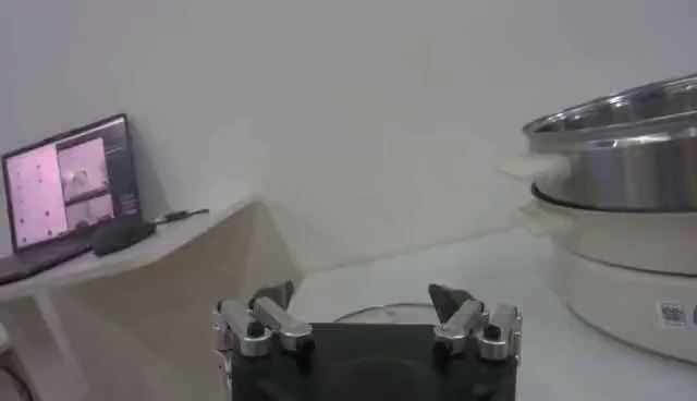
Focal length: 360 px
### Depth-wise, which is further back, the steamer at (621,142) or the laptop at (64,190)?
The laptop

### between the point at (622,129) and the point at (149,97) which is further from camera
The point at (149,97)

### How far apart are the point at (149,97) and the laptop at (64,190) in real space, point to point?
0.296 m

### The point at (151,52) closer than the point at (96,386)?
Yes

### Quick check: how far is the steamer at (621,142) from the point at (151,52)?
0.838 m

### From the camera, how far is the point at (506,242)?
0.650 m

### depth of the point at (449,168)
0.702 m

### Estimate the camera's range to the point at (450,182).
0.709 m

